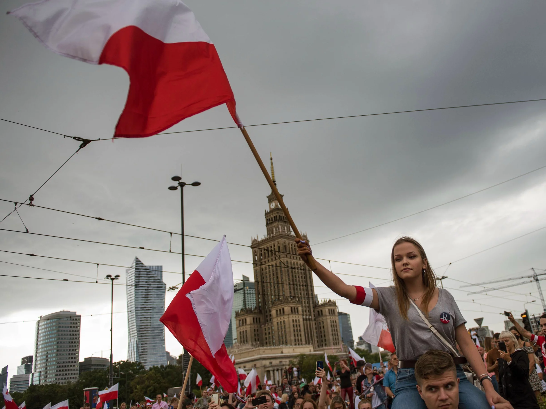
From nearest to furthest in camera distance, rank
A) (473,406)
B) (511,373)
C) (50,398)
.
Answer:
(473,406)
(511,373)
(50,398)

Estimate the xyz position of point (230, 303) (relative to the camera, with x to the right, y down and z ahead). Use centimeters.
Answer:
(-71, 163, 695)

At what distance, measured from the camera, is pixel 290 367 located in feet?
206

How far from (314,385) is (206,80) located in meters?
16.8

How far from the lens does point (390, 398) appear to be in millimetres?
10043

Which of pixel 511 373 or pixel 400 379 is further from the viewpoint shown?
pixel 511 373

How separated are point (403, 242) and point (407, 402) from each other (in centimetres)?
123

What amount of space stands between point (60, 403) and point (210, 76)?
62.6 feet

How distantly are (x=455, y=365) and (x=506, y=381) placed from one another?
166 inches

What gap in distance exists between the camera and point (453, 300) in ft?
10.7

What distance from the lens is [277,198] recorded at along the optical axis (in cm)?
350

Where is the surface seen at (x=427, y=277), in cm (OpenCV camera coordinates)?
(127, 60, 345)

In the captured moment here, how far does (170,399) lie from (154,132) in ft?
61.0

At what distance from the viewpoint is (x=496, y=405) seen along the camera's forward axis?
270 centimetres

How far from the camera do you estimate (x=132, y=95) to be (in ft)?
12.5

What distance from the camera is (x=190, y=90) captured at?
4210 mm

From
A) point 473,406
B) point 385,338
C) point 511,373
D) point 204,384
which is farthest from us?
point 204,384

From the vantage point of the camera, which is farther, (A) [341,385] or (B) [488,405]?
(A) [341,385]

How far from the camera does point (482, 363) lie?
3.04 m

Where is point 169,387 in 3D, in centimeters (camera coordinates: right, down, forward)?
(-1650, 2922, 6758)

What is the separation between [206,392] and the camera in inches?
925

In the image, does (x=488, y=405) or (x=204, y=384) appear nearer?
(x=488, y=405)

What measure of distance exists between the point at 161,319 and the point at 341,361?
23.7 ft
